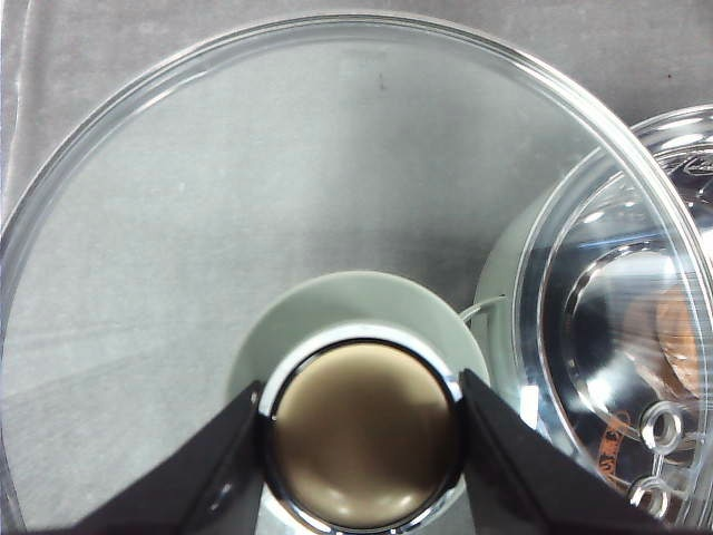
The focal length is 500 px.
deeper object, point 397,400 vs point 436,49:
point 436,49
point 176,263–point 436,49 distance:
32.6 cm
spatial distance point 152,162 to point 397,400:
41.3 cm
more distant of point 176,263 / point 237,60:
point 176,263
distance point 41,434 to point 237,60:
38.4 cm
